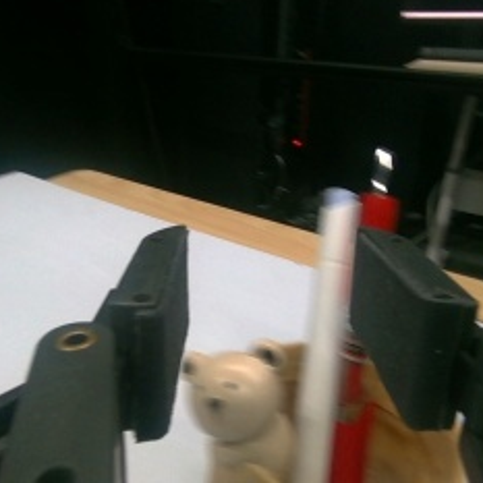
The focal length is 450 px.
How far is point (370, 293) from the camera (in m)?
0.091
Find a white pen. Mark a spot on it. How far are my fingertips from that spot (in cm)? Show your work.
Where the fingertips would meet: pixel (258, 260), depth ≈ 11.2 cm
White pen: pixel (328, 336), depth ≈ 15.9 cm
Forward = object depth - fingertip depth = 15.9 - 11.2 = 4.7 cm
Right of the fingertips ≈ 2.8 cm
Down from the fingertips ≈ 3.0 cm
Straight-line distance = √(forward² + right² + down²) = √(4.7² + 2.8² + 3.0²) = 6.2 cm
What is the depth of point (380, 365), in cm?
8.6
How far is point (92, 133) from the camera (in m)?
1.438
